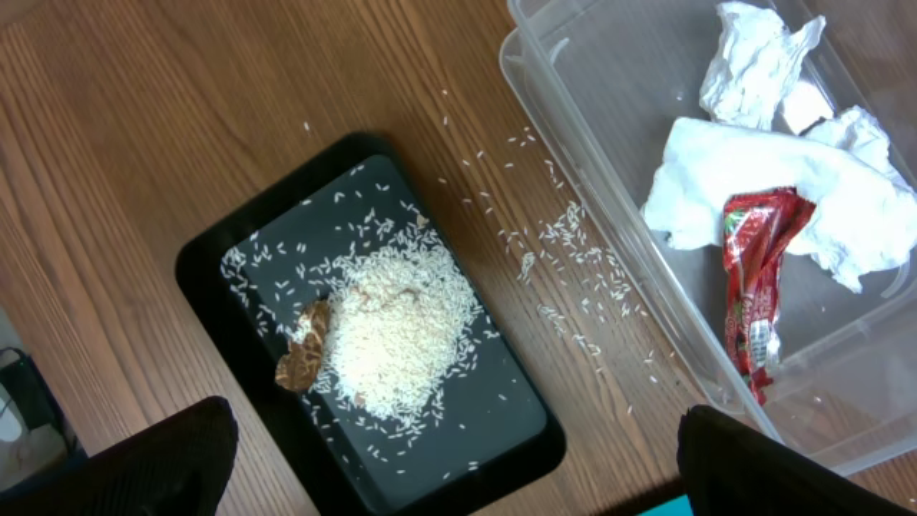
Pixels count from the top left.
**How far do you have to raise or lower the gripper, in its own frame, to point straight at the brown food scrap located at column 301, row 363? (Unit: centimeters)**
The gripper's vertical error to the brown food scrap located at column 301, row 363, expressed in its own frame, is 15.0 centimeters down.

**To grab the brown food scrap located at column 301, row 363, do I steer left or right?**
From what I can see, left.

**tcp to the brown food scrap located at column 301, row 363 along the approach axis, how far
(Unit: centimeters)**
Approx. 20.7 centimeters.

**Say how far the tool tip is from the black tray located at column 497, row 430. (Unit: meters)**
That's about 0.284 meters.

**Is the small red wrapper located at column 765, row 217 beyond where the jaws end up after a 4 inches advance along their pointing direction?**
Yes.

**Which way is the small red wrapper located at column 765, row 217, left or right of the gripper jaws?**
Easy: right.

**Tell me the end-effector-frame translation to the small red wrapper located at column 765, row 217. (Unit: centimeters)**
It's 19.5 centimeters to the right, 3.3 centimeters down and 20.7 centimeters forward in the gripper's frame.

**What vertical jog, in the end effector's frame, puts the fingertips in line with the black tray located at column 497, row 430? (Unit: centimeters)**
The up/down move of the end effector in its own frame that lines it up with the black tray located at column 497, row 430 is 20.5 centimeters down.

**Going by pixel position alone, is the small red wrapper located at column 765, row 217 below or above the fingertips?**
In the frame, the small red wrapper located at column 765, row 217 is above the fingertips.

